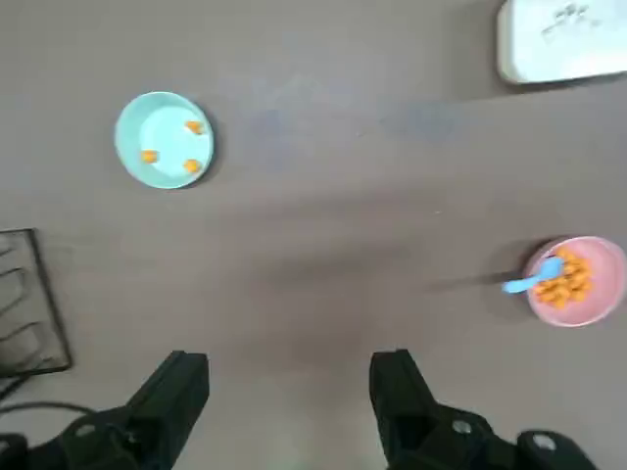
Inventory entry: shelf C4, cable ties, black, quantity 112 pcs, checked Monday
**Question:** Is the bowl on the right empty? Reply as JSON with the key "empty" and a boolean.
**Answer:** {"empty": false}

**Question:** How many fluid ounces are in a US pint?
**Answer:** There are 16 US fluid ounces in a US pint.

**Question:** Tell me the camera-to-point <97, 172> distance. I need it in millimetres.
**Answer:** about 527 millimeters

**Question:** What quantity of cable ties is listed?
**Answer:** 112 pcs

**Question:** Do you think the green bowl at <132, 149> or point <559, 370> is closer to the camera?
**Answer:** the green bowl at <132, 149>

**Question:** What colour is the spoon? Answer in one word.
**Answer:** Blue

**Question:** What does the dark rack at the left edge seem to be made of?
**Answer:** Black metal wire

